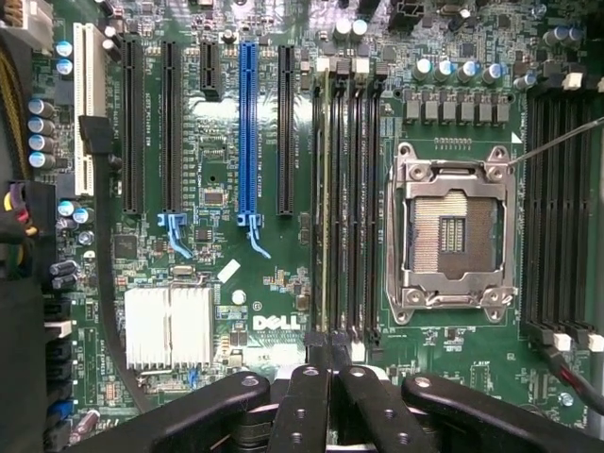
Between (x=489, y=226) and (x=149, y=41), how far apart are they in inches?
8.47

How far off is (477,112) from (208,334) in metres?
0.19

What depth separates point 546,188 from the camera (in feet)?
0.70

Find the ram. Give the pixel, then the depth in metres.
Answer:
(326, 189), 0.204 metres

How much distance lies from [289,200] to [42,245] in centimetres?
12.7

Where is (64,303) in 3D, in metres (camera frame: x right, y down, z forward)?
(-0.126, 0.038, 0.196)

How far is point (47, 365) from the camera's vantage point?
0.19 m

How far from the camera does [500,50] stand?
0.21 meters

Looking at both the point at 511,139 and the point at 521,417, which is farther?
the point at 511,139

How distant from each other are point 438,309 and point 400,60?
0.469 feet

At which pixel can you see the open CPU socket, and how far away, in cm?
[453,231], 21.1 cm

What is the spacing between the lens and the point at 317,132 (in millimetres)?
205

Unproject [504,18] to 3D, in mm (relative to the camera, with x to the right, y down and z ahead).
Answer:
(117, -122, 211)

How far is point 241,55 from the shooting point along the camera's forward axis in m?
0.19

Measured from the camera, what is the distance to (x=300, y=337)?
0.21m

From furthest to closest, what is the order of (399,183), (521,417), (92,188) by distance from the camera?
(399,183), (92,188), (521,417)

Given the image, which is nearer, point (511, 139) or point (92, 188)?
point (92, 188)

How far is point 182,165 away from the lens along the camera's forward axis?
0.20m

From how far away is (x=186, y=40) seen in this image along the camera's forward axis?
0.20 meters
